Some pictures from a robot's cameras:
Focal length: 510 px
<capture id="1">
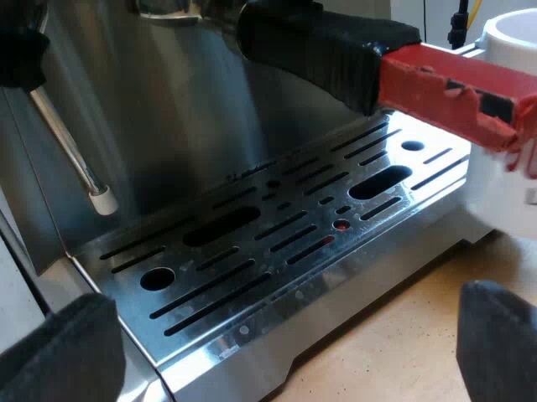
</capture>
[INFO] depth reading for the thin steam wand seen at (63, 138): 28 centimetres
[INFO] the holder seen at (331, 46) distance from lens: 17 centimetres
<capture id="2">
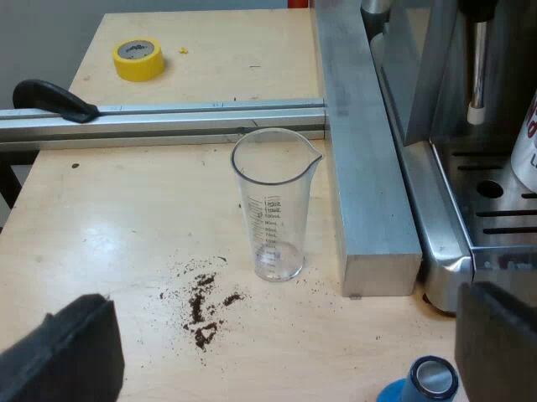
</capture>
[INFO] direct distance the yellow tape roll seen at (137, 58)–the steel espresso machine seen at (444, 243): 41 centimetres
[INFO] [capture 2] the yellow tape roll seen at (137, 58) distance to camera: 58 centimetres
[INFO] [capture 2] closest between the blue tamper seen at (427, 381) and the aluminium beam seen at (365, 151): the blue tamper
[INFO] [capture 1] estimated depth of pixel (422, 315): 33 centimetres
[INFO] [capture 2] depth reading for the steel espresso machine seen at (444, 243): 35 centimetres
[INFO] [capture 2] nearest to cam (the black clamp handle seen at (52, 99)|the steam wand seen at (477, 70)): the steam wand
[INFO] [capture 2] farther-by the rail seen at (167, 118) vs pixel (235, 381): 15 centimetres
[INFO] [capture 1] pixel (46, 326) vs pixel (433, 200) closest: pixel (46, 326)
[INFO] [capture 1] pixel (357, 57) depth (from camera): 16 centimetres
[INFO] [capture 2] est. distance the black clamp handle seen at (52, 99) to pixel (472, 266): 41 centimetres
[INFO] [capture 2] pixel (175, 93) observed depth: 57 centimetres
